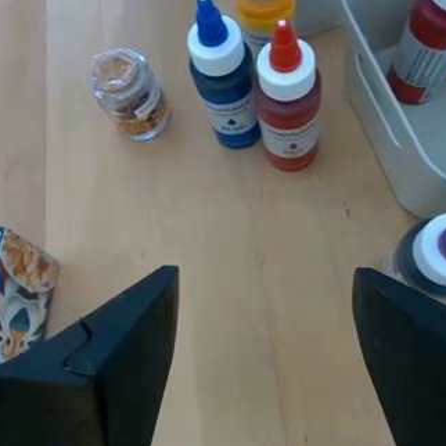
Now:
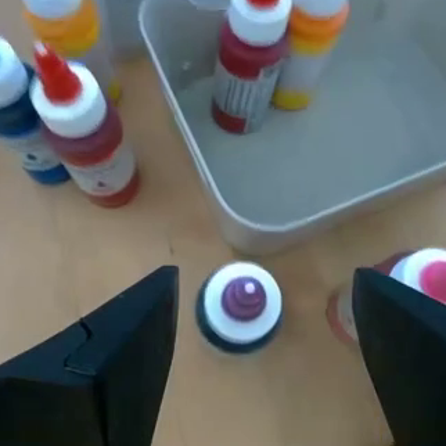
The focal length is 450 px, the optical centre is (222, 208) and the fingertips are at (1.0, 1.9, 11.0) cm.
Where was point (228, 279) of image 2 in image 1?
out of view
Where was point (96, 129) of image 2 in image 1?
[305, 94]
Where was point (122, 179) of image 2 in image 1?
[311, 142]
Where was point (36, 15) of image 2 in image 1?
out of view
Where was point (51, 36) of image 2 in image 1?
[259, 14]
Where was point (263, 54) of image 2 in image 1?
out of view
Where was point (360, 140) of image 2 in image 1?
out of view
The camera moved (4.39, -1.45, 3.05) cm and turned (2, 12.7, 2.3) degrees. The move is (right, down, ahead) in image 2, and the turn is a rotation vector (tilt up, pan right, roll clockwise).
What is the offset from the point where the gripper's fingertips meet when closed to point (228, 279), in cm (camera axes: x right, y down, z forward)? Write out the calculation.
Same point in image 1: out of view, so can't triangulate
Depth by eye ≈ 15.7 cm
Right of the camera = (x − centre x) × depth / focal length = (228 − 222) × 15.7 / 450 = 0.2 cm
Down from the camera = (y − centre y) × depth / focal length = (279 − 208) × 15.7 / 450 = 2.5 cm
From the fingertips = (right, down, depth) − fingertips = (0.2, 2.5, 15.7) − (1.0, 1.9, 11.0) = (-0.8, 0.6, 4.7) cm
Is that point where the fingertips would close? no
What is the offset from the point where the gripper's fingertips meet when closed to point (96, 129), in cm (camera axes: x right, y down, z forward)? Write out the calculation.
Same point in image 1: (305, 94)
Lens distortion: small
With the camera's turn undone = (305, 94) rotated by (-2, -12.7, -2.3) degrees = (200, 111)
Shift in x = 200 − 96 = 104 px
Pixels from centre = 200 − 222 = -22 px
Depth = (focal length × move right − pixels from centre × move ahead) / shift = (450 × 4.39 − (-22) × 3.05) / 104 = (1975.5 − (-67.1)) / 104 = 2042.6 / 104 = 19.6 cm
Right of the camera = (x − centre x) × depth / focal length = (96 − 222) × 19.6 / 450 = -5.5 cm
Down from the camera = (y − centre y) × depth / focal length = (129 − 208) × 19.6 / 450 = -3.4 cm
From the fingertips = (right, down, depth) − fingertips = (-5.5, -3.4, 19.6) − (1.0, 1.9, 11.0) = (-6.5, -5.3, 8.6) cm
Is that point where the fingertips would close? no
